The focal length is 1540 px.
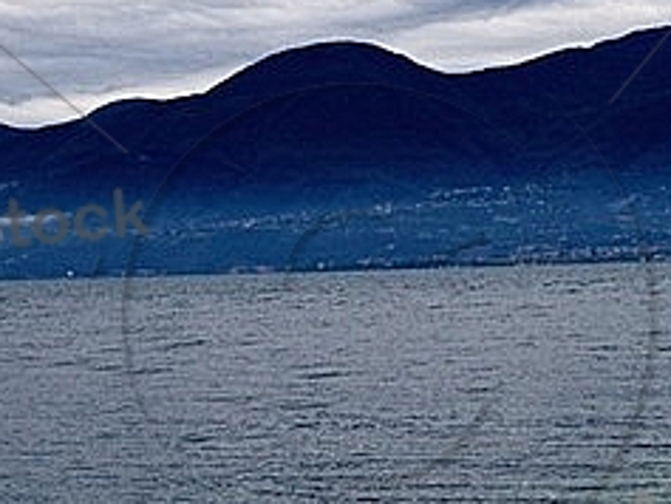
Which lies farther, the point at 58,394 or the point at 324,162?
the point at 58,394

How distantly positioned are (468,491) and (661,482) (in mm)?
5356

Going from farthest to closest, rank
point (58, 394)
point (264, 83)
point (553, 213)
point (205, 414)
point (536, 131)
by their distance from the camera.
point (58, 394) > point (205, 414) > point (264, 83) > point (553, 213) > point (536, 131)

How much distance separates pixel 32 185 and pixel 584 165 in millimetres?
52982

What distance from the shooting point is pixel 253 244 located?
33.5 meters

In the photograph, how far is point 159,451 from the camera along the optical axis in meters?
52.7

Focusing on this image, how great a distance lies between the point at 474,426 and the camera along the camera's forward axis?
5732cm

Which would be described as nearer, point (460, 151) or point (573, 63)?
point (460, 151)

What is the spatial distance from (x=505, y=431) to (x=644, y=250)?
130 ft

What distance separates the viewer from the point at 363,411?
63612 millimetres

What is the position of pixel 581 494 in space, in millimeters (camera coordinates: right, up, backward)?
(6448, -6324, -39771)

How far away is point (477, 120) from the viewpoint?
645 inches

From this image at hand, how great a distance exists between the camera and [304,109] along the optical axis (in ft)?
68.4

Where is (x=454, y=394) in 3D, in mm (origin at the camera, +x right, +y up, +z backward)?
(5510, -6614, -70881)

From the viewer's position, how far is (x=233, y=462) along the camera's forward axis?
49003 mm

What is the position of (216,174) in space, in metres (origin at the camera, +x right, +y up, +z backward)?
(-1.67, 1.09, -21.88)

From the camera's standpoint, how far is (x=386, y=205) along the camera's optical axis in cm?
2546

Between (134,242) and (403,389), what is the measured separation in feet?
194

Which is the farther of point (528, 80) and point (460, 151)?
point (528, 80)

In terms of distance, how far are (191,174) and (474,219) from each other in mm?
6573

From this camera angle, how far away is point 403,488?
139 feet

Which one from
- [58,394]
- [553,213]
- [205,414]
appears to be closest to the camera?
[553,213]

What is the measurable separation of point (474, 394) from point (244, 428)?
15.2 m
